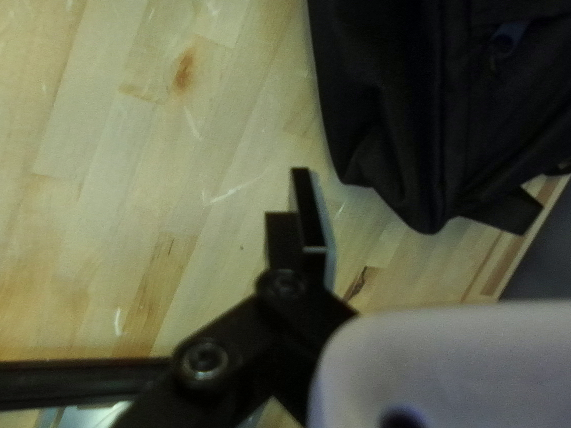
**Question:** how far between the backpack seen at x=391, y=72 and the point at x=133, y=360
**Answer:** 25.0 centimetres

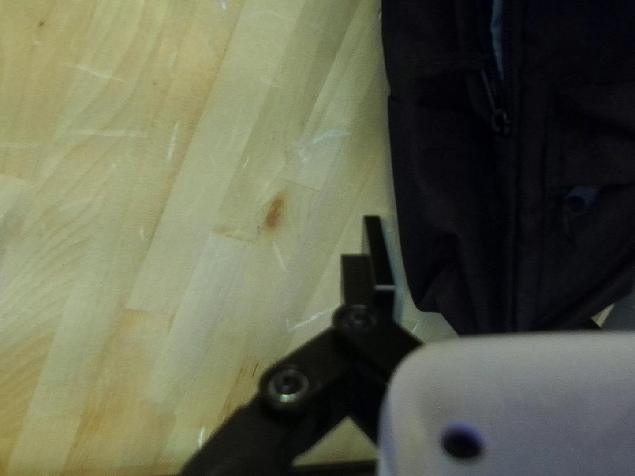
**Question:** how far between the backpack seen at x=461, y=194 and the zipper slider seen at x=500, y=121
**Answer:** 4.7 centimetres

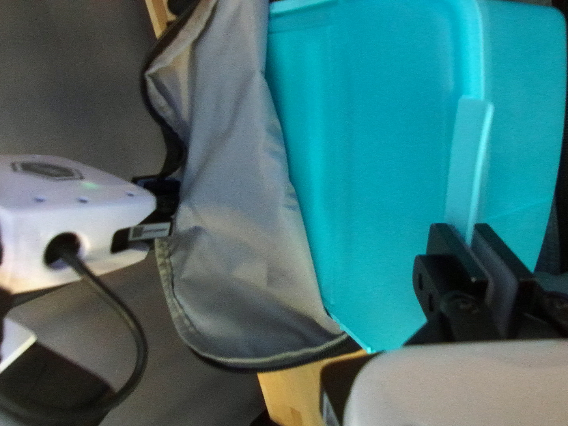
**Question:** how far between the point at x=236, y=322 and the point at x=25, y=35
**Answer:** 61.2 centimetres

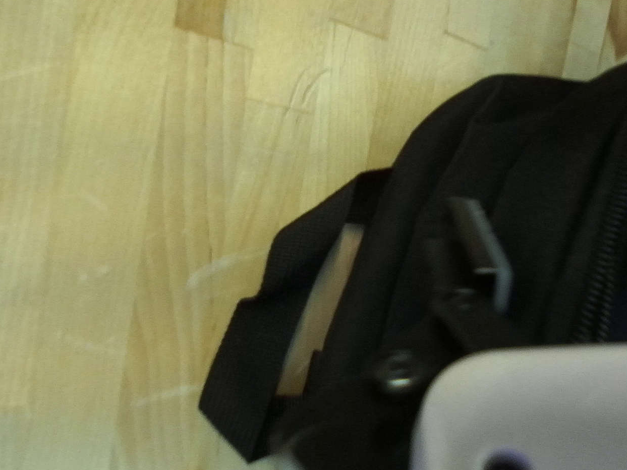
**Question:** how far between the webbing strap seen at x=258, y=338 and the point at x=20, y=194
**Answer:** 9.5 centimetres

